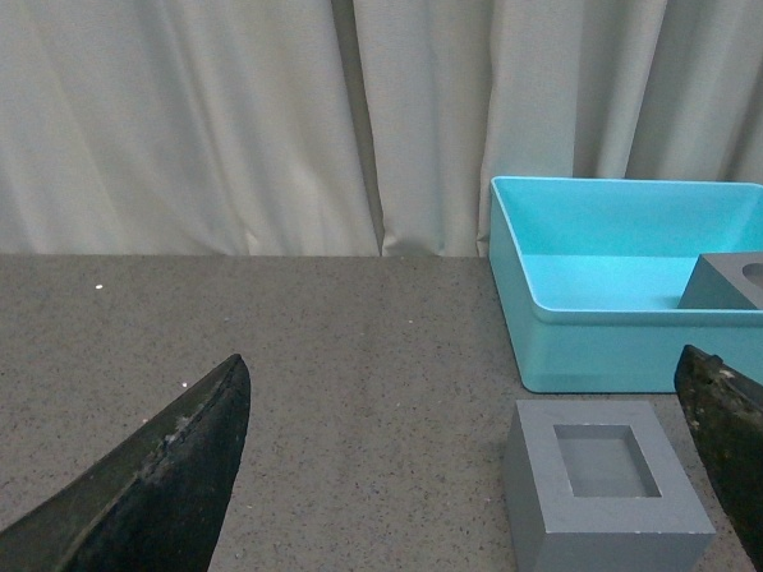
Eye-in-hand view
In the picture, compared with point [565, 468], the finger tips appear higher.
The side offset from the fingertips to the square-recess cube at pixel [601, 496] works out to 10.2 centimetres to the right.
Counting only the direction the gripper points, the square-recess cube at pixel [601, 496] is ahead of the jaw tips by 11.1 centimetres.
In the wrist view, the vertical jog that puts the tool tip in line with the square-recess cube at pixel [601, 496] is 19.2 centimetres down.
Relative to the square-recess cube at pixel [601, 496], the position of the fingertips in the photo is higher.
